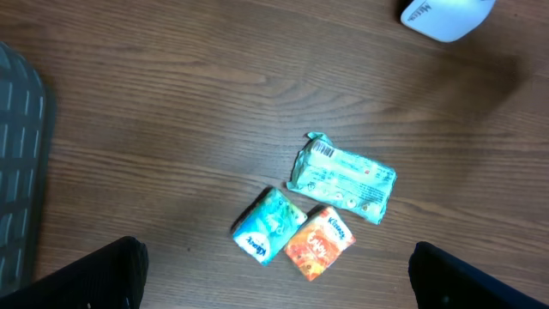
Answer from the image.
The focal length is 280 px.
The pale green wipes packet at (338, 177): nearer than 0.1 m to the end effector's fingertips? No
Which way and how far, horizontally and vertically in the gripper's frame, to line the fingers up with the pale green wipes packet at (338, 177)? 0.074 m right; 0.096 m down
